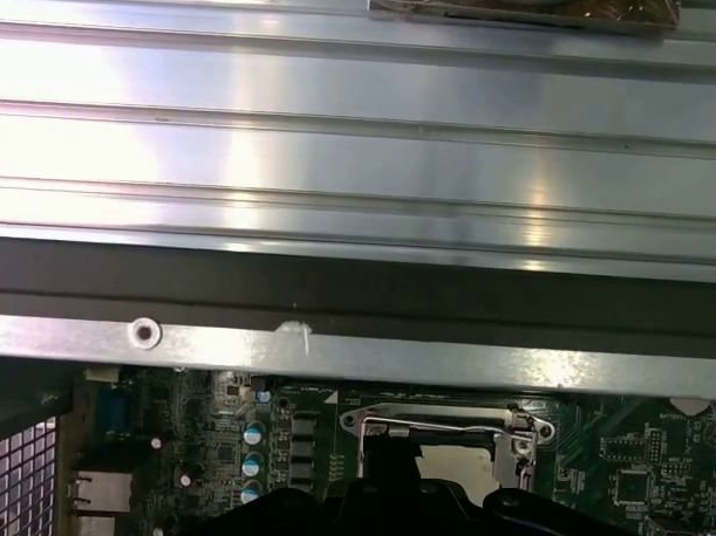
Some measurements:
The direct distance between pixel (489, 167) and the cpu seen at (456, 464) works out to 15 centimetres.
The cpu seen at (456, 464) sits 21 centimetres from the camera.
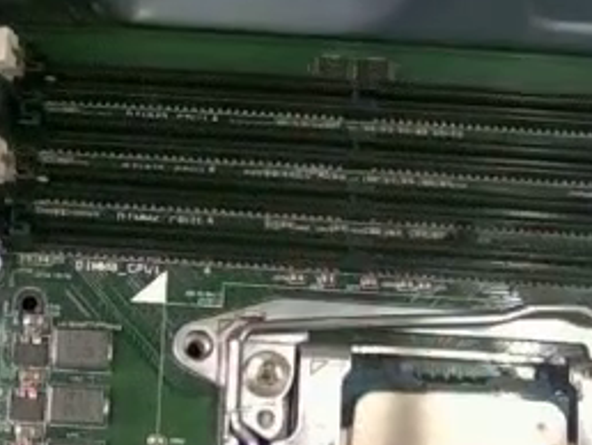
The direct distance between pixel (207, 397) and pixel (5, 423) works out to 4 centimetres.
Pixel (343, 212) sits 18 centimetres from the camera.
